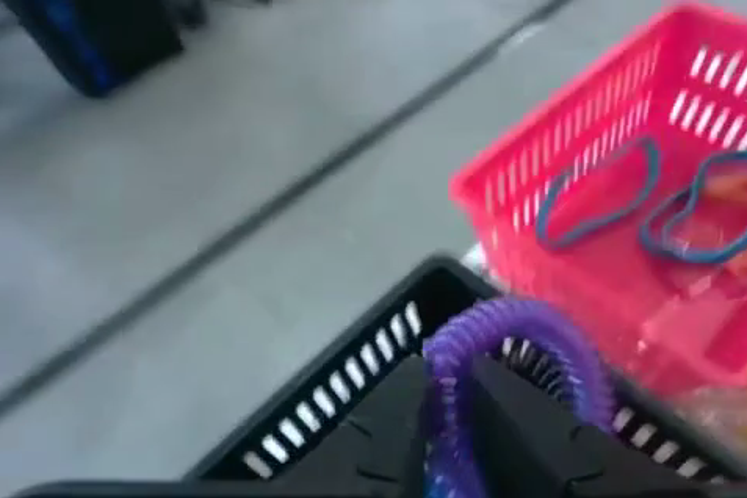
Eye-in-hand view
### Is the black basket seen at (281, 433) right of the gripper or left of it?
Left.

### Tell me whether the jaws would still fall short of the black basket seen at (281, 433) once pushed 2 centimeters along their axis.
Yes.

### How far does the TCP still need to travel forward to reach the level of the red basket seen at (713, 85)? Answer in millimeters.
About 155 millimeters.

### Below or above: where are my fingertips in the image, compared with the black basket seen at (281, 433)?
Above.

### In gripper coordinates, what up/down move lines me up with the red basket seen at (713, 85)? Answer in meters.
Up 0.064 meters.

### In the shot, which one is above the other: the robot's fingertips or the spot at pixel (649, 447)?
The robot's fingertips.

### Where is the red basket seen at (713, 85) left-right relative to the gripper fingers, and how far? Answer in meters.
Right 0.134 meters.

